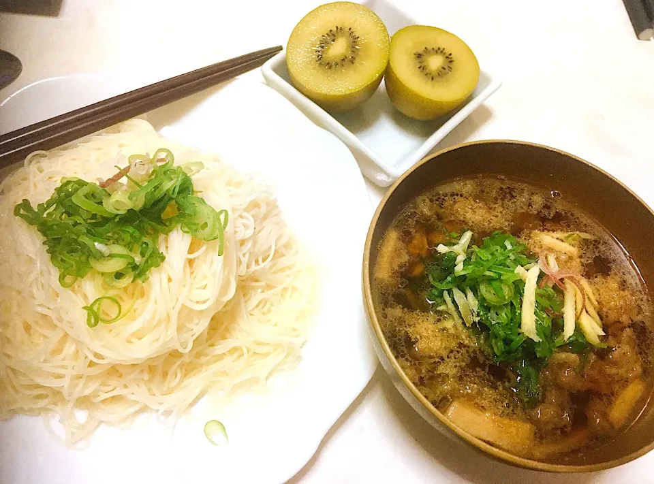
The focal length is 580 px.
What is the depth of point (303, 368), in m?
0.257
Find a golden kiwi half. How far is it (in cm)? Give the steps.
Position in the image: (429, 71)
Edge pixels: (427, 26), (431, 118)
Size in pixels = √((431 − 427)² + (118 − 26)²) = 92 px
Real size ≈ 5.0 cm
Distance = focal length × real size ÷ size in pixels = 580 × 5.0 ÷ 92 = 31.5 cm
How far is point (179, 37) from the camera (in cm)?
34.7
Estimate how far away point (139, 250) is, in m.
0.247
